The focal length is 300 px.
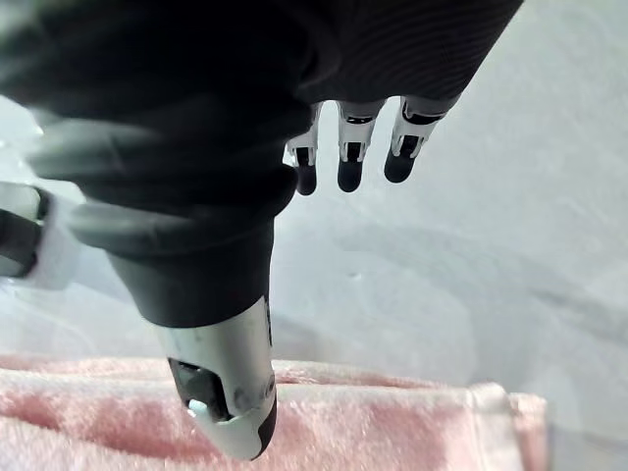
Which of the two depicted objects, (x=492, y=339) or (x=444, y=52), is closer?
(x=444, y=52)

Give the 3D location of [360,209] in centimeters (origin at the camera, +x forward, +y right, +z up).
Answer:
(20.5, 3.8, 2.5)

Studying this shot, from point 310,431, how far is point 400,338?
0.261 ft

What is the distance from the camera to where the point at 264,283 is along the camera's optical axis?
65 millimetres

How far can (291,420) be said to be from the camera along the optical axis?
0.173m

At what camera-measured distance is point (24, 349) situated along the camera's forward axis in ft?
0.603

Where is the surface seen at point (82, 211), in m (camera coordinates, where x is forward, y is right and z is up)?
(0.051, -0.039, 0.006)

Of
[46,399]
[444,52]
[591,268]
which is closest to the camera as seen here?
[444,52]

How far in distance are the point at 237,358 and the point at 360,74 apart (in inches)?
2.66

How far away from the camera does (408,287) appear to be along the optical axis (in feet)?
0.654

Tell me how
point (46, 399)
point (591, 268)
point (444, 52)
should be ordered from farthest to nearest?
point (591, 268) > point (46, 399) > point (444, 52)

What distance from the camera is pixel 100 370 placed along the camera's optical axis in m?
0.180

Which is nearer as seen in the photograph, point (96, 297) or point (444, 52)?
point (444, 52)

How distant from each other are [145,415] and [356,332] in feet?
0.431

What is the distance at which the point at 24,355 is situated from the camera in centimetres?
18.3

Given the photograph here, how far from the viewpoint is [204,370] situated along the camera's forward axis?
6.3 cm

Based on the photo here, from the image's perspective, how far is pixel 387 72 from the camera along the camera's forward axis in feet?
0.217

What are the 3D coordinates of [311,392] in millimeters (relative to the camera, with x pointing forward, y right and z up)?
(175, 3, -87)

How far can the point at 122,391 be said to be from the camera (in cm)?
16.5

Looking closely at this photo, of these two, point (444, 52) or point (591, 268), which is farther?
point (591, 268)

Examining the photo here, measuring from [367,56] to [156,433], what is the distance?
0.659 feet

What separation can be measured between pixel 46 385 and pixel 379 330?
0.643 ft

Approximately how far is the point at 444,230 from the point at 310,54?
0.184 meters
